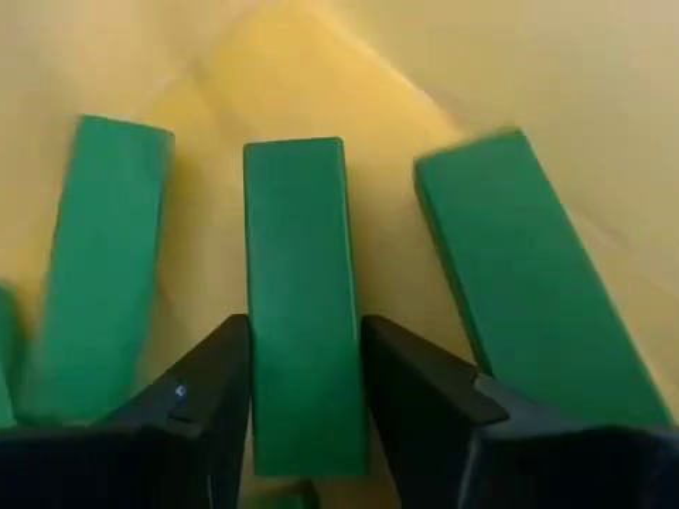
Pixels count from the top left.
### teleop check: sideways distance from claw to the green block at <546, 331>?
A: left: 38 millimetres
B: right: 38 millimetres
B

